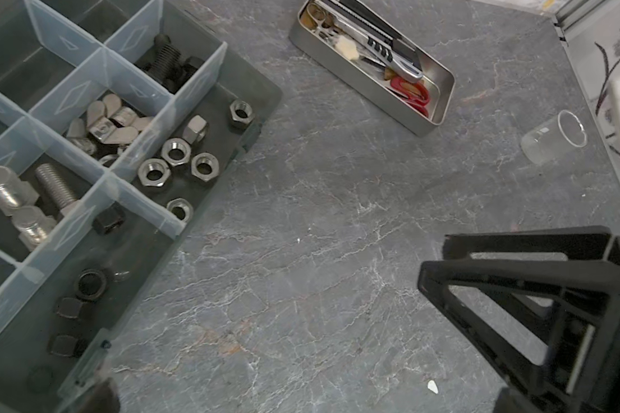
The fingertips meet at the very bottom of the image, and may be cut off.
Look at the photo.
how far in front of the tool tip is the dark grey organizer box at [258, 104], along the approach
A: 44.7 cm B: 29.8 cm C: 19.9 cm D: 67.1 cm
B: 29.8 cm
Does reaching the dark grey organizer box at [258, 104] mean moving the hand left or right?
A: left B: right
A: left
